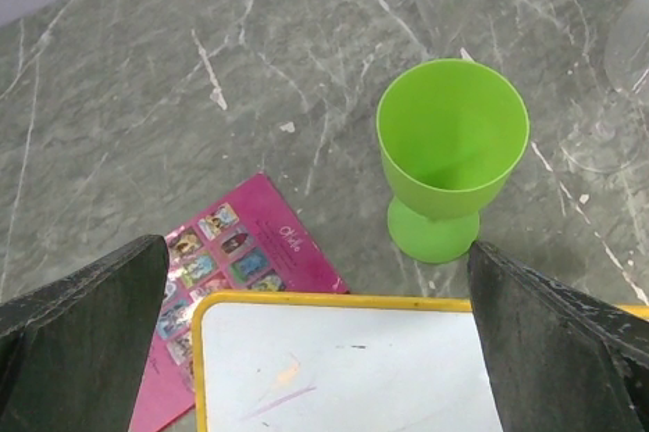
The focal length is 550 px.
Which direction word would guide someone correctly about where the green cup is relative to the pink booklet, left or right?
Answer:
right
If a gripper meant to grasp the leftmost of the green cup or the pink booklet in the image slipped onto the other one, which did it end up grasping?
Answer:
the green cup
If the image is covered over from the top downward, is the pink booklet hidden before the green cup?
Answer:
no
